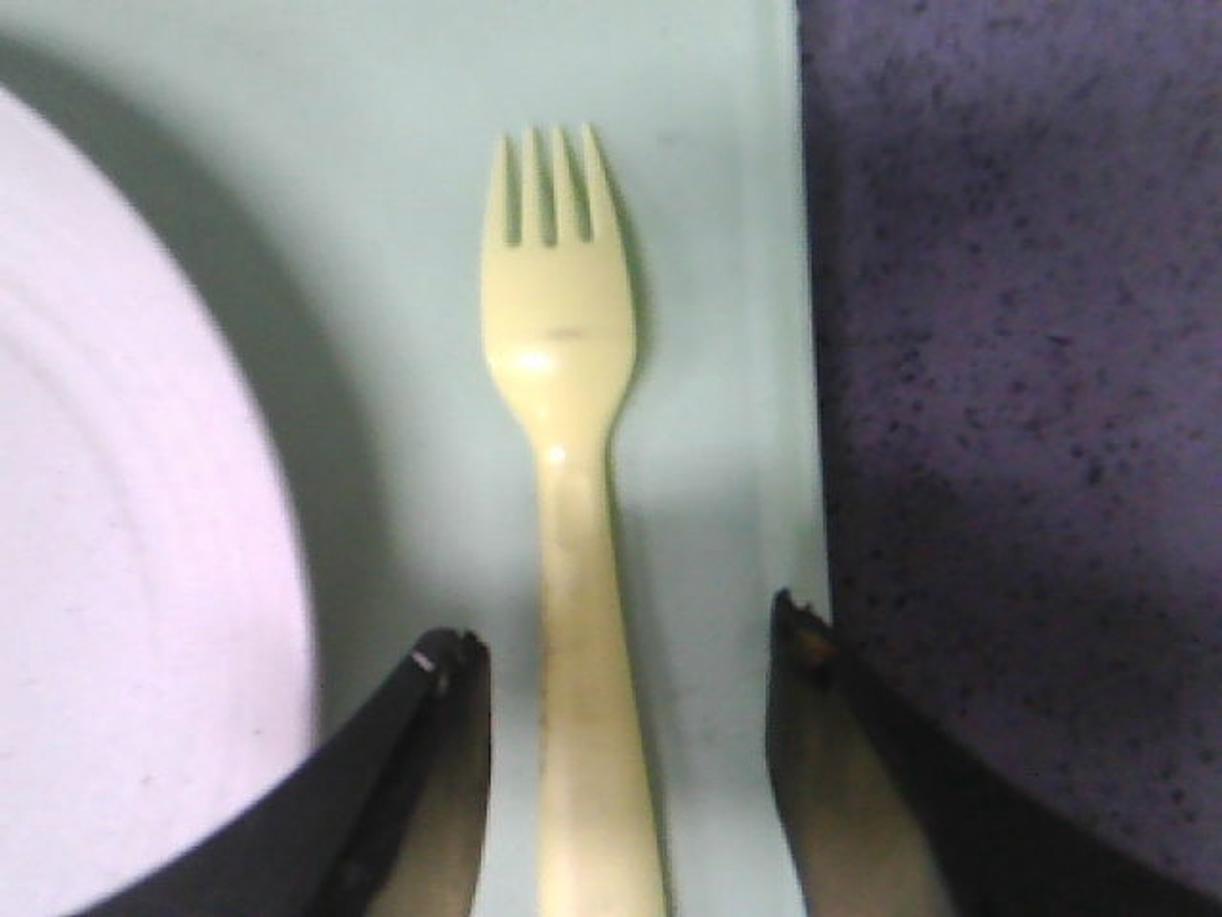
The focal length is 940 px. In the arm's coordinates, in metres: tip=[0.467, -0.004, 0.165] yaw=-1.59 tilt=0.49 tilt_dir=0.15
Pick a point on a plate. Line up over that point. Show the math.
Plate: at (159, 631)
Spot straight below the gripper: (651, 653)
Error right in the picture ≈ -0.085 m
Error up in the picture ≈ 0.005 m
Picture right, in the arm's axes = (cos(yaw), sin(yaw)) = (cos(-1.59), sin(-1.59)) = (-0.019, -1.000)
Picture up, in the arm's axes = (-sin(yaw), cos(yaw)) = (1.000, -0.019)
Move = error right × picture right + error up × picture up = -0.085 × (-0.019, -1.000) + 0.005 × (1.000, -0.019) = (0.007, 0.085) m
New position = tip + move = (0.467, -0.004) + (0.007, 0.085) = (0.474, 0.081) m
Distance to move = √(0.007² + 0.085²) = 0.085 m
Already lined up (within 0.02 m)? 0.085 ≥ 0.02, so no
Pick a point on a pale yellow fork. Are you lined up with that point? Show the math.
Pale yellow fork: at (558, 295)
Spot straight below the gripper: (651, 653)
Error right in the picture ≈ -0.014 m
Error up in the picture ≈ 0.062 m
Picture right, in the arm's axes = (cos(yaw), sin(yaw)) = (cos(-1.59), sin(-1.59)) = (-0.019, -1.000)
Picture up, in the arm's axes = (-sin(yaw), cos(yaw)) = (1.000, -0.019)
Move = error right × picture right + error up × picture up = -0.014 × (-0.019, -1.000) + 0.062 × (1.000, -0.019) = (0.062, 0.013) m
New position = tip + move = (0.467, -0.004) + (0.062, 0.013) = (0.529, 0.009) m
Distance to move = √(0.062² + 0.013²) = 0.063 m
Lined up (within 0.02 m)? 0.063 ≥ 0.02, so no
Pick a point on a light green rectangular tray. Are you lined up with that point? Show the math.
Light green rectangular tray: at (350, 115)
Spot straight below the gripper: (651, 653)
Error right in the picture ≈ -0.052 m
Error up in the picture ≈ 0.097 m
Picture right, in the arm's axes = (cos(yaw), sin(yaw)) = (cos(-1.59), sin(-1.59)) = (-0.019, -1.000)
Picture up, in the arm's axes = (-sin(yaw), cos(yaw)) = (1.000, -0.019)
Move = error right × picture right + error up × picture up = -0.052 × (-0.019, -1.000) + 0.097 × (1.000, -0.019) = (0.098, 0.050) m
New position = tip + move = (0.467, -0.004) + (0.098, 0.050) = (0.565, 0.046) m
Distance to move = √(0.098² + 0.050²) = 0.110 m
Lined up (within 0.02 m)? 0.110 ≥ 0.02, so no
